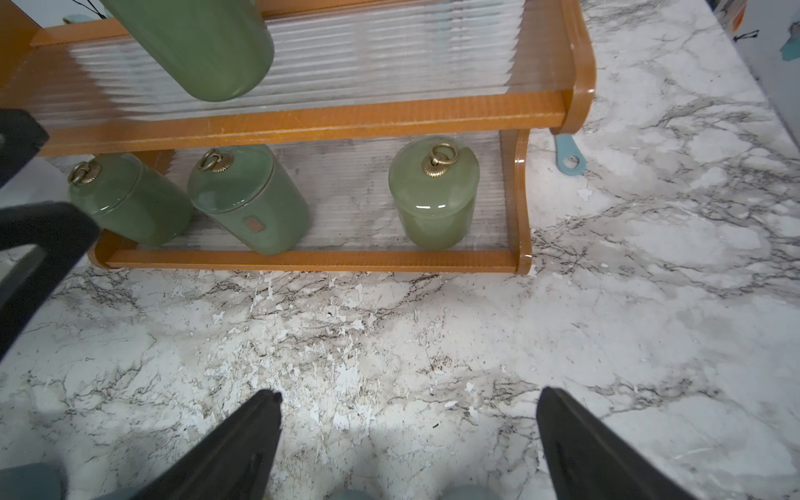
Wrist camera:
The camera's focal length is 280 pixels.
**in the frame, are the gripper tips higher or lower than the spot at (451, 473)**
Higher.

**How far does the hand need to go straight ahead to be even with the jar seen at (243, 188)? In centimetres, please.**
16.9 centimetres.

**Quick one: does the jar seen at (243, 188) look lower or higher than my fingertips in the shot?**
Higher.

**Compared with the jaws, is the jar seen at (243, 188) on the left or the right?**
Left.

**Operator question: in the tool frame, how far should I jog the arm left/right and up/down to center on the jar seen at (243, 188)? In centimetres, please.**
Left: 13.6 centimetres and up: 2.4 centimetres.

